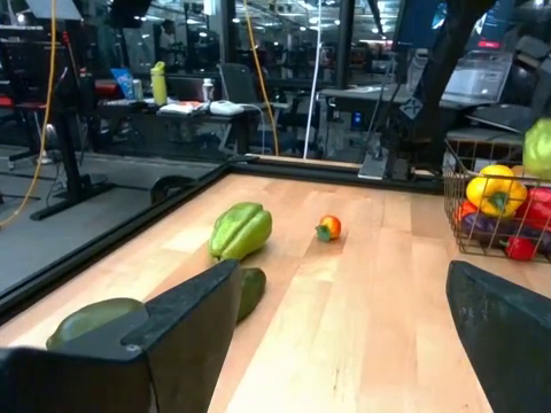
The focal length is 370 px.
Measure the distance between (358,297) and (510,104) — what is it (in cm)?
114.9

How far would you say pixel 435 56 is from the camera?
607mm

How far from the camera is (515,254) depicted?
1.542ft

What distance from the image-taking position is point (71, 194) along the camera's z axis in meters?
3.025

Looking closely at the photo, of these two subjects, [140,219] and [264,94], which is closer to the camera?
[140,219]

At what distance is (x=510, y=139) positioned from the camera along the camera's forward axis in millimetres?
926

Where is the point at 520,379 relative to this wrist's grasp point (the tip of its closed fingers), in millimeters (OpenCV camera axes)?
(28, 15, -37)

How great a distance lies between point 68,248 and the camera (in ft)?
7.537

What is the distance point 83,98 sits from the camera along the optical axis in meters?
2.300

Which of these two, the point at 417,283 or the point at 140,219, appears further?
the point at 140,219

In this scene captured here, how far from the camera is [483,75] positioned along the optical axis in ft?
3.419

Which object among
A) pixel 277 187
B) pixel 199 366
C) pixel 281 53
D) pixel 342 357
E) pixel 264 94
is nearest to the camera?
pixel 199 366

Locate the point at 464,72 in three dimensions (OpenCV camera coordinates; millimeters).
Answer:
(565, -402, 1059)

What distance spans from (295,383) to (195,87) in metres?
2.342

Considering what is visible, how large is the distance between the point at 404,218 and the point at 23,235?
8.376 ft

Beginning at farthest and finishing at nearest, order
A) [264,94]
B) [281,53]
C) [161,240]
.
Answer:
[281,53]
[264,94]
[161,240]

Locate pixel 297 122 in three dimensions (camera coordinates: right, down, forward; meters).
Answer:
(0.221, -0.802, 3.545)

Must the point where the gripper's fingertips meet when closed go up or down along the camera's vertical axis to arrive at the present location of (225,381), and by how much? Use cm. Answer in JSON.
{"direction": "down", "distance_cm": 12.2}

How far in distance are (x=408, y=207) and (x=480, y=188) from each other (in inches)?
6.67

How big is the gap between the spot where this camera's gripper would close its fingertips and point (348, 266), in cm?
37.1

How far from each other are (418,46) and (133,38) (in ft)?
10.867

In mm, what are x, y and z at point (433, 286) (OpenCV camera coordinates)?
(189, 95, 425)

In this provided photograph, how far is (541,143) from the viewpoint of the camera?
38.3cm

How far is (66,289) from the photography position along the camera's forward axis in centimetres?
42.9

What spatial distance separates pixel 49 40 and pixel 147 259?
2.205 metres

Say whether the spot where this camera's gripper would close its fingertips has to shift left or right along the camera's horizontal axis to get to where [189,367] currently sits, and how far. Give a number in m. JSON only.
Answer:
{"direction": "left", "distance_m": 0.038}

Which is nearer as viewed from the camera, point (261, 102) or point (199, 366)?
point (199, 366)
